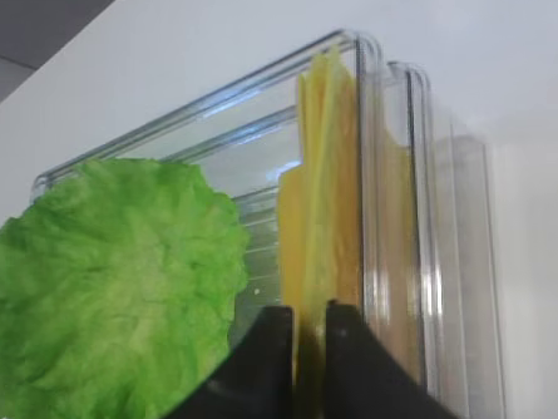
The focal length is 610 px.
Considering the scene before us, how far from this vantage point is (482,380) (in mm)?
177

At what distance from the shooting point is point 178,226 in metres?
0.252

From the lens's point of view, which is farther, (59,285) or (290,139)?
(59,285)

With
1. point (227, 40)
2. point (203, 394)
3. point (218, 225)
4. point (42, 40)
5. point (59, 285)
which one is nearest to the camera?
point (203, 394)

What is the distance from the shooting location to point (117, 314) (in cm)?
26.1

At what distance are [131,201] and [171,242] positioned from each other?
0.024 metres

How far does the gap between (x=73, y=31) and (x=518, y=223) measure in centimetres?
111.0

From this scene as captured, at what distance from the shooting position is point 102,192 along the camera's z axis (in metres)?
0.258

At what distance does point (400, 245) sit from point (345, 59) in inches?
1.95

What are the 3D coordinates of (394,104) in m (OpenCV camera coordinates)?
(0.031, -0.028, 0.164)

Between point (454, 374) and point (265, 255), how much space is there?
0.095m

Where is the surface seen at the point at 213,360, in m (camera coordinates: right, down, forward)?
(-0.024, 0.055, 0.224)

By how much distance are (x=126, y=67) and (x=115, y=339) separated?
20.5cm

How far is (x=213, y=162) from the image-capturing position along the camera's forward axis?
24.0 cm

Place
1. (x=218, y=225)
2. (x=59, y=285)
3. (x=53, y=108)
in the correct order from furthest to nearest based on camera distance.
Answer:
(x=53, y=108)
(x=59, y=285)
(x=218, y=225)

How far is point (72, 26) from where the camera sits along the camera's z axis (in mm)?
1135

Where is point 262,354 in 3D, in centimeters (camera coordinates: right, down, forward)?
(-0.3, 2.2, 9.5)

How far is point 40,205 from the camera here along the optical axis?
263mm

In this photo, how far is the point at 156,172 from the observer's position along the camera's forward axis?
0.247 meters

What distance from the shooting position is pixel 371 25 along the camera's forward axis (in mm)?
255

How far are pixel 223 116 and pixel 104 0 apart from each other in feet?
3.032

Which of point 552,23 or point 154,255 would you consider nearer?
point 552,23

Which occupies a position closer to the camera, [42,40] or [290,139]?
[290,139]
